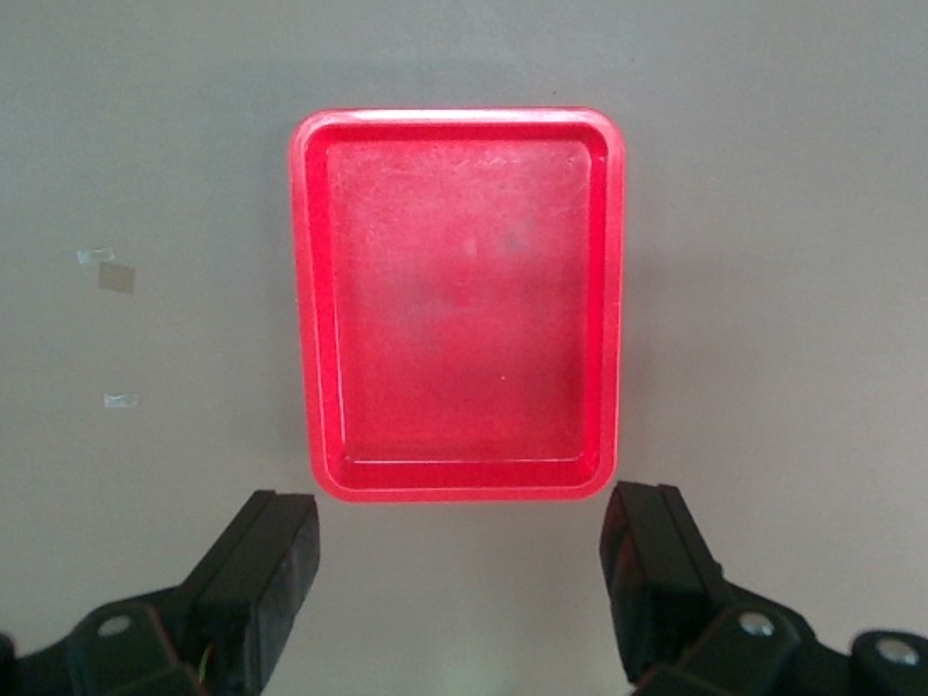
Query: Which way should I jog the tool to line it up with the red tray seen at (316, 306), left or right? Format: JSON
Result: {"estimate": "left"}
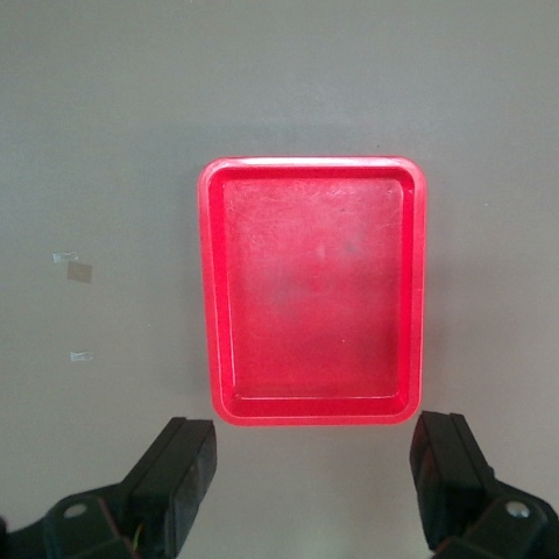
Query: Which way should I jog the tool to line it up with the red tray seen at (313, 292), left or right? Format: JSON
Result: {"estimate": "left"}
